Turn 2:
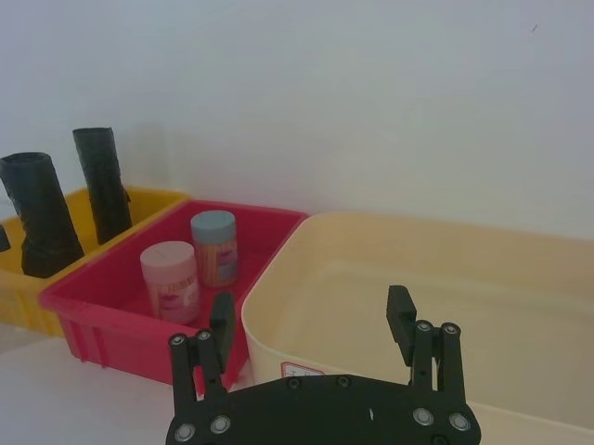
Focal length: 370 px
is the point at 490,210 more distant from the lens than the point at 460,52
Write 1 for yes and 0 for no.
1

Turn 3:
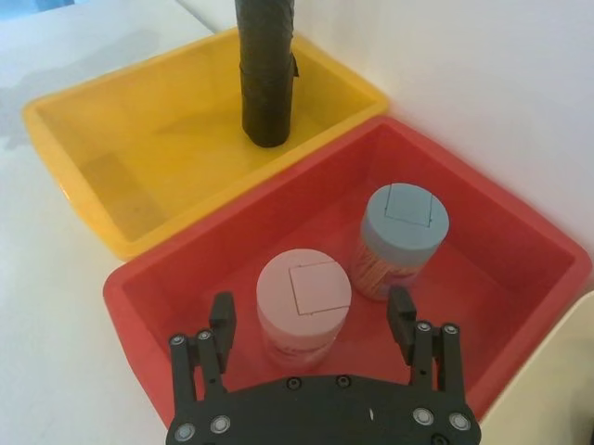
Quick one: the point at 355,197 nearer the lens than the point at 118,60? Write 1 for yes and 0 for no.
1

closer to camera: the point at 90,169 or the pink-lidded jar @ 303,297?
the pink-lidded jar @ 303,297

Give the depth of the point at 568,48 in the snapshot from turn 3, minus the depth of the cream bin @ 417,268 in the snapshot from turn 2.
-24.4 centimeters

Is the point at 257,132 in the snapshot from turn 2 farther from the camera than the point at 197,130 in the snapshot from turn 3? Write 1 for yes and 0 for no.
1

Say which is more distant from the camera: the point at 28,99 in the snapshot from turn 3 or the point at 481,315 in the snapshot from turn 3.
the point at 28,99 in the snapshot from turn 3

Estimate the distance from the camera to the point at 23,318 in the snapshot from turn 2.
35.5 centimeters

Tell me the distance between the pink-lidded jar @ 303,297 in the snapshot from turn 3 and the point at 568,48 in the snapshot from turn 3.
19.4 centimeters

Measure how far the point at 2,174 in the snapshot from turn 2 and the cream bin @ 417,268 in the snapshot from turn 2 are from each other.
45.0 centimeters

